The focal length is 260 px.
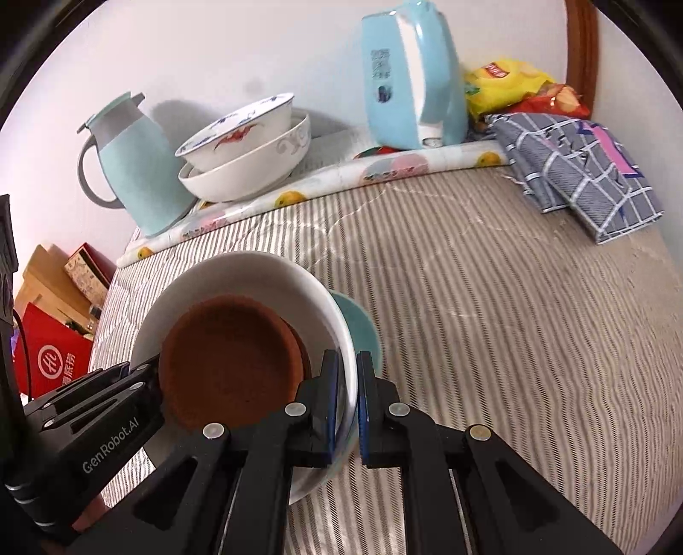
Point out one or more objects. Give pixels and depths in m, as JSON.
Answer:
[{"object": "brown clay bowl", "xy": [230, 363], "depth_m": 0.119}]

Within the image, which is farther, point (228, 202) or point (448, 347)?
point (228, 202)

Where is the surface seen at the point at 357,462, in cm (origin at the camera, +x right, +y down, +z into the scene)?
(0.7, 11.2, 14.5)

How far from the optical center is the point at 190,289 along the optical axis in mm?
126

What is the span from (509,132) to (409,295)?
0.730 feet

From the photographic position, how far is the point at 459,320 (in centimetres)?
18.4

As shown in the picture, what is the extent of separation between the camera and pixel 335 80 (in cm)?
32.0

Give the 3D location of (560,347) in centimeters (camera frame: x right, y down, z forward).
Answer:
(16.7, 4.4, 15.2)

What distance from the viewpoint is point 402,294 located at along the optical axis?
0.206 m

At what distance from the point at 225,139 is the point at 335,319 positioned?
0.812 ft

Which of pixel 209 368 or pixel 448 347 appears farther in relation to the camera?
pixel 448 347

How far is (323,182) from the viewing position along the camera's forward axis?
274 mm

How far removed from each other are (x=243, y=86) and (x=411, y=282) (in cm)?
39.5

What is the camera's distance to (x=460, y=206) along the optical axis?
24.4 centimetres

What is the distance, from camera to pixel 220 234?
0.298 meters

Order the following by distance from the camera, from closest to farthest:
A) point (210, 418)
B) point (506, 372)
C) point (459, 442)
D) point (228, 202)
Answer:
point (459, 442) → point (210, 418) → point (506, 372) → point (228, 202)

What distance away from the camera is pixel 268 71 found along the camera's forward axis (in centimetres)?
28.9

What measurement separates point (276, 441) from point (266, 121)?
29.6 cm
